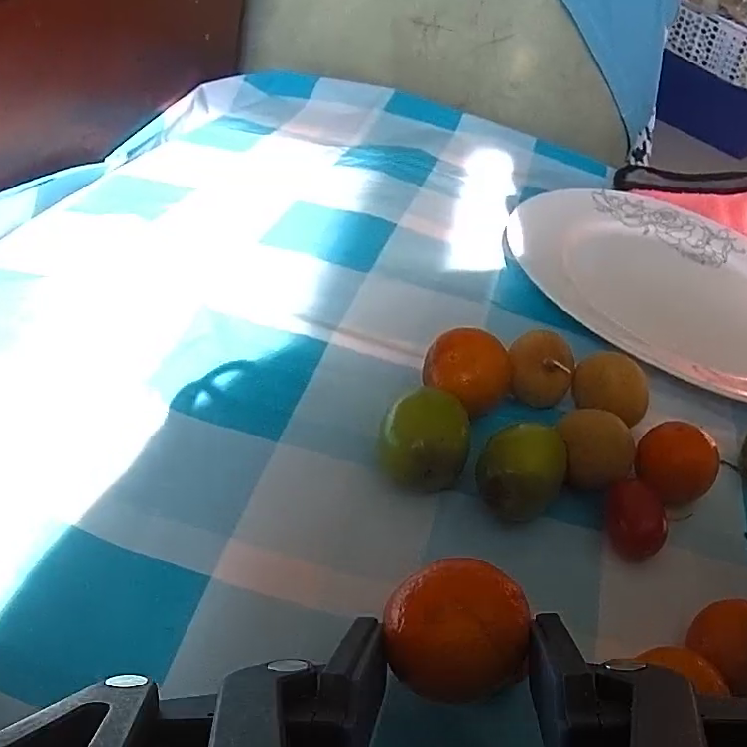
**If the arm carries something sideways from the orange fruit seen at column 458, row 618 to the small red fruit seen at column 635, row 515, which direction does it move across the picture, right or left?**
right

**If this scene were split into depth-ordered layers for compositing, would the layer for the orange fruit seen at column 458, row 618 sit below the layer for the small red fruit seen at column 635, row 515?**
no

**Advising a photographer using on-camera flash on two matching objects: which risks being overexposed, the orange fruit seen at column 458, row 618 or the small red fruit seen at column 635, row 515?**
the orange fruit

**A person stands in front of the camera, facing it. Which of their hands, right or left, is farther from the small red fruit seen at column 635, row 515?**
right

